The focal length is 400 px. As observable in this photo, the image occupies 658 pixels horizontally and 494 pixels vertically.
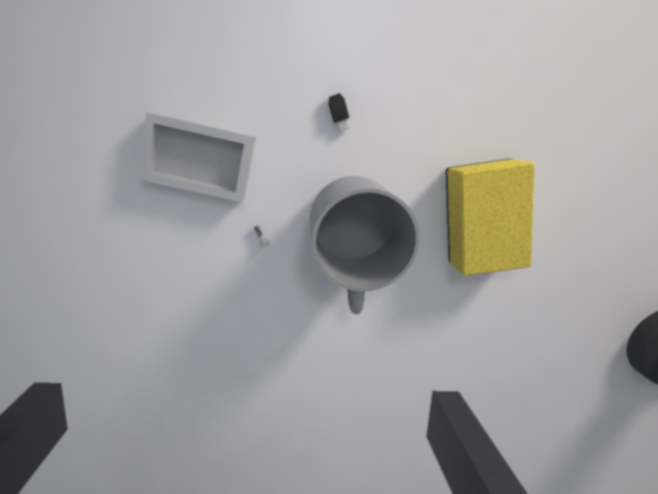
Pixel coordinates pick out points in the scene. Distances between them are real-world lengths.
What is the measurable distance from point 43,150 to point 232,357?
11.45 inches

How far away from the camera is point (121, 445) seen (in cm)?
47.1

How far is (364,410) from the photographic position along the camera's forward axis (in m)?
0.479

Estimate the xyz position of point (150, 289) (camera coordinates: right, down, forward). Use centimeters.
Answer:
(-19.5, 4.7, 41.4)

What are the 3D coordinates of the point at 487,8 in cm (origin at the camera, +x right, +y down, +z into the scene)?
(13.7, -20.8, 36.2)

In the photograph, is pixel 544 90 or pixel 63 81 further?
pixel 544 90

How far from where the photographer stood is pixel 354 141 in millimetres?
386

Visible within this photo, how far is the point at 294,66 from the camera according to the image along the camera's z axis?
36.1 centimetres

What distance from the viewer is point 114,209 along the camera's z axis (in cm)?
38.5

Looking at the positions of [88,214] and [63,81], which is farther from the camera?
[88,214]

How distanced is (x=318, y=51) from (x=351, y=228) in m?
0.168

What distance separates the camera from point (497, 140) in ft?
1.302

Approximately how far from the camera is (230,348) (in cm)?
44.2

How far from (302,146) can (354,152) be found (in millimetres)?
50

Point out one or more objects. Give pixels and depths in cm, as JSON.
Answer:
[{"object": "plug", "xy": [338, 111], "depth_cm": 36.8}, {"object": "tray", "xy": [195, 156], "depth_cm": 37.4}, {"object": "bolt", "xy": [261, 237], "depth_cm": 39.9}, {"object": "sponge", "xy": [489, 215], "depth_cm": 37.7}, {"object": "mug", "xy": [362, 236], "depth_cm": 41.1}]

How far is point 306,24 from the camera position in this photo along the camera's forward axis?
0.352m

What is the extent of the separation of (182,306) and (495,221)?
0.327m
